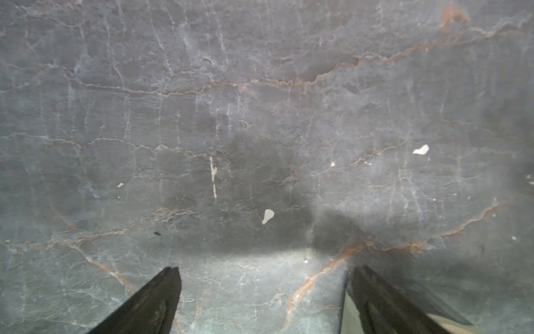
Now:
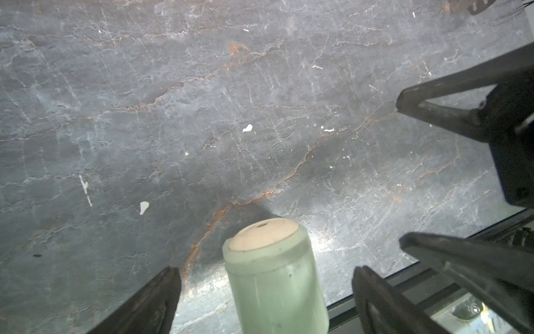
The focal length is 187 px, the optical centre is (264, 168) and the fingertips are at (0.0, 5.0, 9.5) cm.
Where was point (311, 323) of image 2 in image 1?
out of view
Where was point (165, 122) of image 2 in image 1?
[320, 113]
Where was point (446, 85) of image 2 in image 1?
out of view
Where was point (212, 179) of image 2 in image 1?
[353, 207]
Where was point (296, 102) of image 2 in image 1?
[506, 127]
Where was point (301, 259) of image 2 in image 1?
out of view
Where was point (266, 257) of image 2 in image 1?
out of view
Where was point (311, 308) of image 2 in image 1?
out of view
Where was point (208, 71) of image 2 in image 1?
[398, 49]
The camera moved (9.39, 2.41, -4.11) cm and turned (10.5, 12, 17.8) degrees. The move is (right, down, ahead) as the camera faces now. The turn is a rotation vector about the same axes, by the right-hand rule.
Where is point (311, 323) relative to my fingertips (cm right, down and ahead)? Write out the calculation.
Same point in image 1: out of view, so can't triangulate
Depth ≈ 10.0 cm
Right of the camera ≈ 2.5 cm
Down from the camera ≈ 7.8 cm
Offset = (right, down, depth) - fingertips = (2.5, 7.8, 10.0) - (0.0, 5.0, 9.5) = (2.5, 2.8, 0.5) cm
Between the fingers? no
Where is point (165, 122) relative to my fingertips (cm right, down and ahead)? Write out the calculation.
Same point in image 1: (320, 113)
Lens distortion: small
With the camera's turn undone = (320, 113) rotated by (-10.5, -12, -17.8) degrees = (266, 142)
Shift in x = 266 - 165 = 101 px
Pixels from centre = 266 - 264 = 2 px
Depth = (focal length * move right - pixels from centre * move ahead) / shift = (187 * 9.39 - 2 * (-4.11)) / 101 = (1755.93 - (-8.22)) / 101 = 1764.15 / 101 = 17.5 cm
Right of the camera ≈ -9.3 cm
Down from the camera ≈ -4.1 cm
Offset = (right, down, depth) - fingertips = (-9.3, -4.1, 17.5) - (0.0, 5.0, 9.5) = (-9.3, -9.1, 8.0) cm
Between the fingers? no
